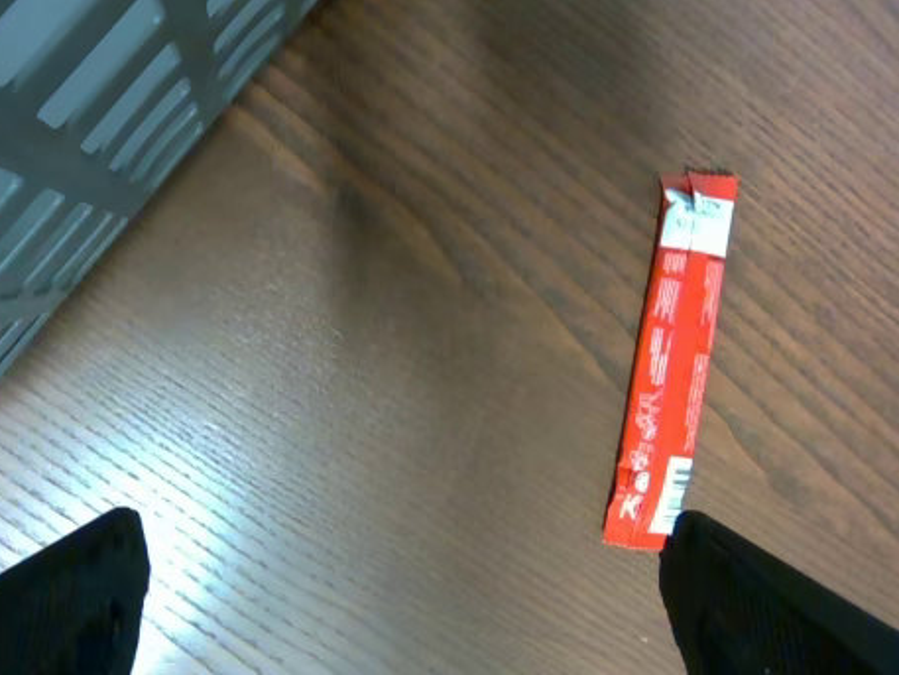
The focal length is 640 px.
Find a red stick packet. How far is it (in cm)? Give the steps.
Position in the image: (699, 193)
Endpoints: (640, 547), (701, 174)
Span in the image = sqrt((701 - 640)^2 + (547 - 174)^2) = 378 px
True span ≈ 15.6 cm
Distance = focal length * true span / span in the image = 640 * 15.6 / 378 = 26.4 cm
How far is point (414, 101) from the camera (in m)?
0.25
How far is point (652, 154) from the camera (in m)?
0.27
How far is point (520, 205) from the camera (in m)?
0.26
